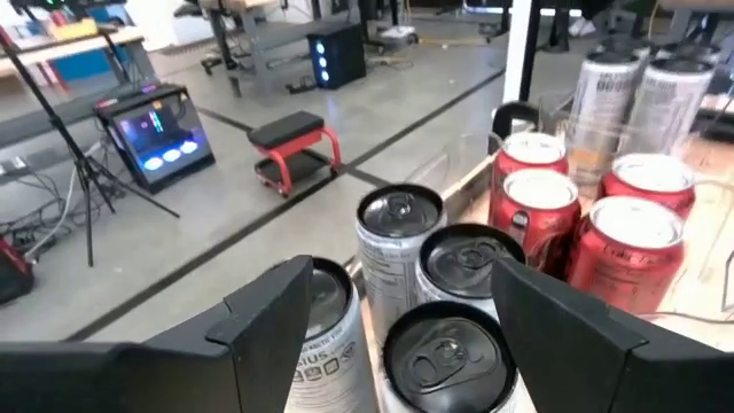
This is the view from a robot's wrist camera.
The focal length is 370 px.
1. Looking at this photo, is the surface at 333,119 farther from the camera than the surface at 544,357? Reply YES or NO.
YES
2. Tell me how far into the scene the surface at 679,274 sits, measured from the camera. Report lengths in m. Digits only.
0.36
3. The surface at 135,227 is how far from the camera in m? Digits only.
2.06
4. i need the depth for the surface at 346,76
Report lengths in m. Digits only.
3.57
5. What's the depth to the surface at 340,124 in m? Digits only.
2.87
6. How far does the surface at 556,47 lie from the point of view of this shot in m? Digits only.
3.64
